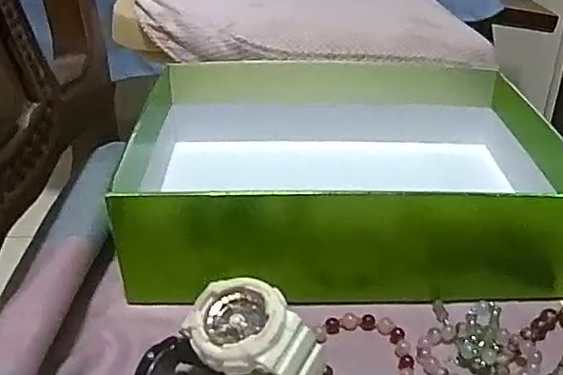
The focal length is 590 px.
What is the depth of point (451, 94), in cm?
44.9
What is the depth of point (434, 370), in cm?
28.2
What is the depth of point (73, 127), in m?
0.358
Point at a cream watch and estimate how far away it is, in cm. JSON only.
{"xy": [240, 326], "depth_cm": 23.8}
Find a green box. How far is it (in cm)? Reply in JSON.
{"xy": [271, 159], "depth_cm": 45.5}
